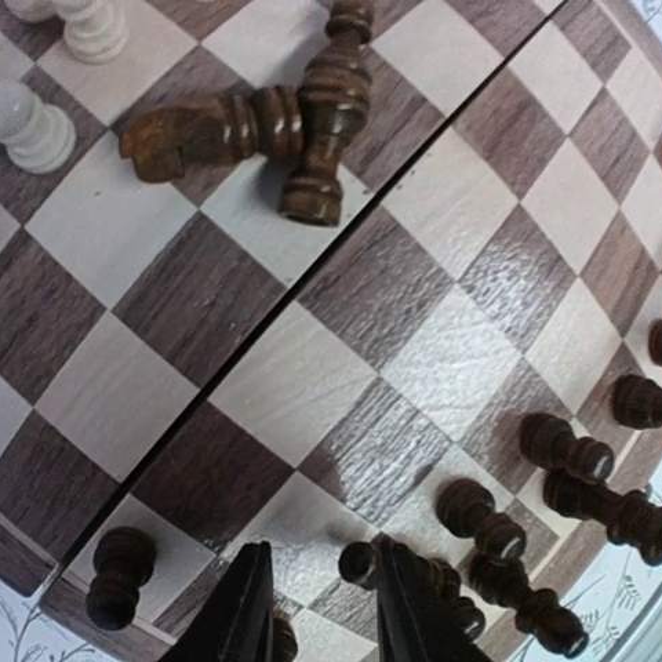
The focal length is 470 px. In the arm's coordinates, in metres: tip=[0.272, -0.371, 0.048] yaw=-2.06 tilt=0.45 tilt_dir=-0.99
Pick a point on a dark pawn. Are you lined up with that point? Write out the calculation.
Dark pawn: pixel (124, 557)
Going straight down, the gripper lands at: (309, 525)
Offset right in the image ≈ -0.046 m
Offset up in the image ≈ -0.002 m
Image right, in the arm's axes = (cos(yaw), sin(yaw)) = (cos(-2.06), sin(-2.06)) = (-0.470, -0.883)
Image up, in the arm's axes = (-sin(yaw), cos(yaw)) = (0.883, -0.470)
Move = offset right · image right + offset up · image up = -0.046 · (-0.470, -0.883) + (-0.002) · (0.883, -0.470) = (0.020, 0.042) m
New position = tip + move = (0.272, -0.371) + (0.020, 0.042) = (0.292, -0.329) m
Length of the move = √(0.020² + 0.042²) = 0.047 m
Lined up (within 0.02 m)? 0.047 ≥ 0.02, so no
